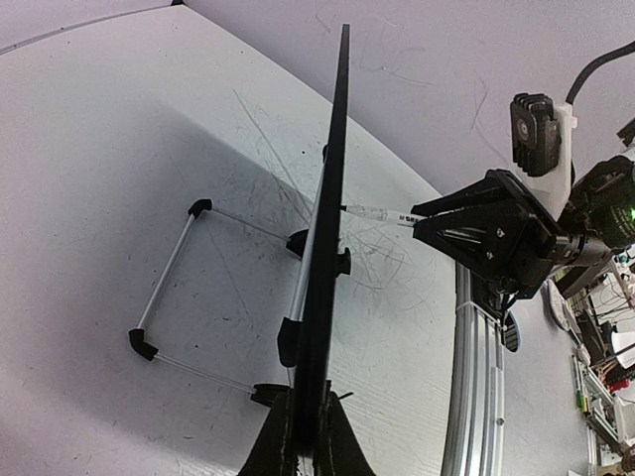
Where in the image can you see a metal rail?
[477,366]

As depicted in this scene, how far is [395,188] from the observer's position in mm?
549

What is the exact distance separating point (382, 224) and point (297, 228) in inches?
5.96

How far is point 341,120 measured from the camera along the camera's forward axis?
0.121m

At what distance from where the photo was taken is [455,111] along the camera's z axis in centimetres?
56.5

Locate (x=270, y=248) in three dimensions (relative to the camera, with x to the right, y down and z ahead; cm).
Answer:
(-3.9, 1.7, 33.6)

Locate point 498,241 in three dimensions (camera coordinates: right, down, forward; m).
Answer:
(0.140, 0.007, 0.223)

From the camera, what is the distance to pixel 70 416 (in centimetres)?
16.0

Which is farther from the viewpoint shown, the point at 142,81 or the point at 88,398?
the point at 142,81

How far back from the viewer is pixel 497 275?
0.235 m

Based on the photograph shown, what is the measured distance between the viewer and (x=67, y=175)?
0.249 meters

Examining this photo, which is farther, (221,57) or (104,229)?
(221,57)

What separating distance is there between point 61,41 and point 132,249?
0.346 m

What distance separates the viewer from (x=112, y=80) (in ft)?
1.114

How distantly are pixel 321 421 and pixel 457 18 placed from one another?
62.4 centimetres

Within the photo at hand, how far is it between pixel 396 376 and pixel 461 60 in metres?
0.523

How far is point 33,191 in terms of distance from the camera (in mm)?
221

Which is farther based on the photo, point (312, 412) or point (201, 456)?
point (201, 456)
